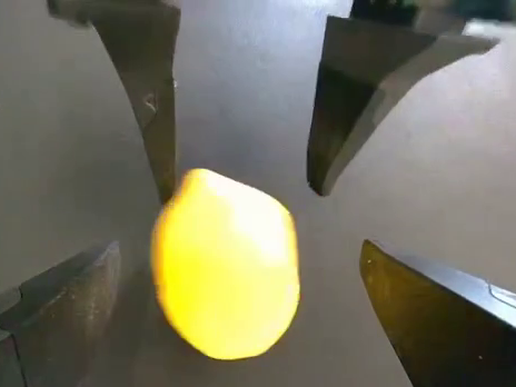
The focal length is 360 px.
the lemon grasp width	4.7 cm
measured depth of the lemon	11.0 cm
